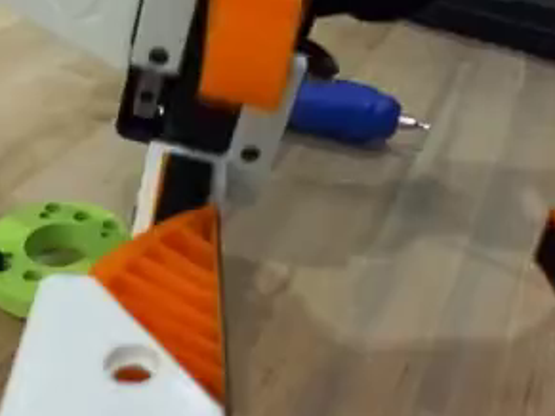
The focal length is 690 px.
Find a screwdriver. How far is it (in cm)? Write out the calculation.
Location: (340, 113)
Edges: (347, 141), (360, 83)
Size in the image = √((360 - 347)² + (141 - 83)²) = 59 px
True size ≈ 4.7 cm
Distance from the camera = focal length × true size / size in the image = 690 × 4.7 / 59 = 55.0 cm
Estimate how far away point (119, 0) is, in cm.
27.1
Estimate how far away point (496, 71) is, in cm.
72.4
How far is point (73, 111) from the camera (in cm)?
56.9
